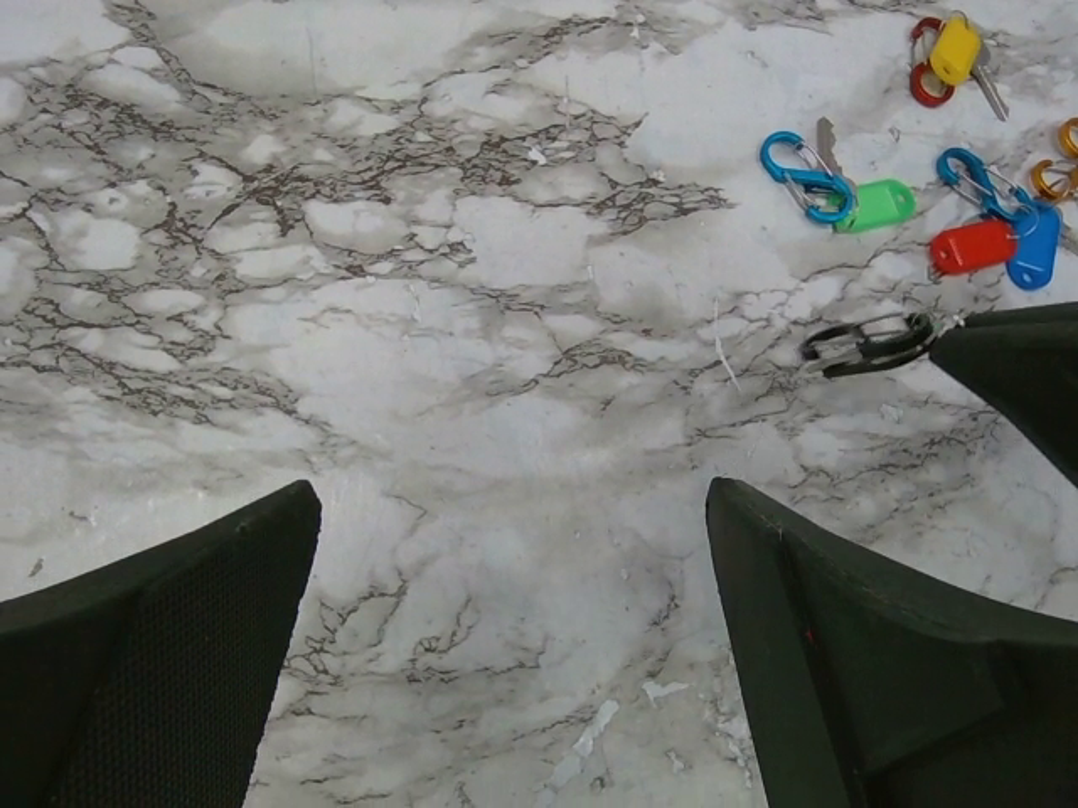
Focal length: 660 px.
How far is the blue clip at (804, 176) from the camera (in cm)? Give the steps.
Actual size ≈ 5.2 cm
Edges: (766, 139), (845, 217)
Size in pixels = √((845 − 766)² + (217 − 139)²) = 111 px
Depth = focal length × actual size / size in pixels = 660 × 5.2 / 111 = 30.9 cm
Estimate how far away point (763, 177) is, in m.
0.305
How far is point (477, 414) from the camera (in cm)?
25.6
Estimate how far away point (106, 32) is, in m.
0.261
